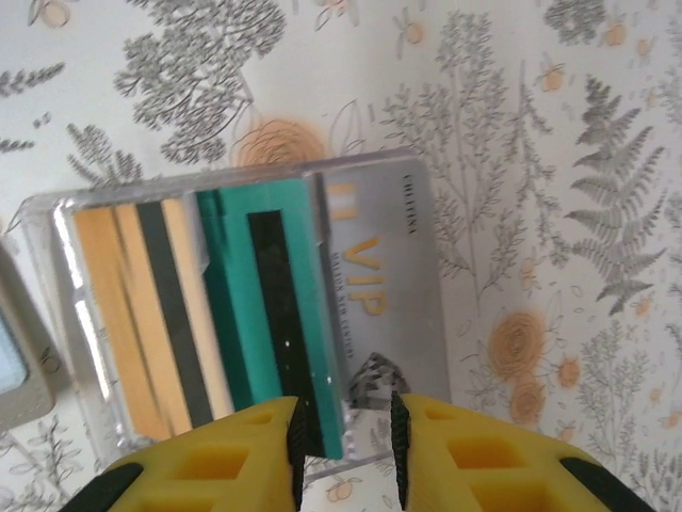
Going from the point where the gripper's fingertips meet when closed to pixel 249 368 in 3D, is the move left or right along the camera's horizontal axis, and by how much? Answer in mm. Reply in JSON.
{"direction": "left", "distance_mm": 32}

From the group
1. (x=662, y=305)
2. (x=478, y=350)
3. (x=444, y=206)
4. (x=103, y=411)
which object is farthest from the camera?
(x=662, y=305)

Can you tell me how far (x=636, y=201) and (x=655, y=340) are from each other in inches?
4.41

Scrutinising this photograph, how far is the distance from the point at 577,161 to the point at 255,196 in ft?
0.69

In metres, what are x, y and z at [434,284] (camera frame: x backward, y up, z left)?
(-0.133, -0.009, -0.029)

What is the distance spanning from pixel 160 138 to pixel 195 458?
12.2 centimetres

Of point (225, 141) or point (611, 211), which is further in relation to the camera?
point (611, 211)

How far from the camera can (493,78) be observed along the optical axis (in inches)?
8.36

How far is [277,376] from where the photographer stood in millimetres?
136

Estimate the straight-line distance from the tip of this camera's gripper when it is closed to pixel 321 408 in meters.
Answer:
0.04

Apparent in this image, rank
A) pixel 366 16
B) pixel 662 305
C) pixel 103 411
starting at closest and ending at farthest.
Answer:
1. pixel 103 411
2. pixel 366 16
3. pixel 662 305

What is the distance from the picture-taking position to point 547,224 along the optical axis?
0.24 m

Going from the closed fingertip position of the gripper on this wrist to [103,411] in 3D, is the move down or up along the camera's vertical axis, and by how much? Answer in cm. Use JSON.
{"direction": "down", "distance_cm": 2.4}

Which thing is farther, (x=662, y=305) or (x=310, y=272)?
(x=662, y=305)

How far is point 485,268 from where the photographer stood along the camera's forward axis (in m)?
0.23

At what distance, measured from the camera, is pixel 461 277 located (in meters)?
0.22

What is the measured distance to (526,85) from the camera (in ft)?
0.73

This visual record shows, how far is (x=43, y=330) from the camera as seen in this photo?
0.480 feet

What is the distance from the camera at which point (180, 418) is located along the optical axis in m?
0.14

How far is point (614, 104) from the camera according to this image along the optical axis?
0.25 metres

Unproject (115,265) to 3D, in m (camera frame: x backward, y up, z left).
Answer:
(-0.132, -0.003, 0.073)

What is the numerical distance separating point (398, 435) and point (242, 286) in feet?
0.21

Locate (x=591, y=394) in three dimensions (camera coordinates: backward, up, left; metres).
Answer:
(-0.285, -0.096, -0.171)

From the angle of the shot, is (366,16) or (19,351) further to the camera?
(366,16)

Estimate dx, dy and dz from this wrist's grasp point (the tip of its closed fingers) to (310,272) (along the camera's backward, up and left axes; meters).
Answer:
(-0.032, 0.031, 0.011)

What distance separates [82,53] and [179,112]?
1.36 inches

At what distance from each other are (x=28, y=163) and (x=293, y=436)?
0.422ft
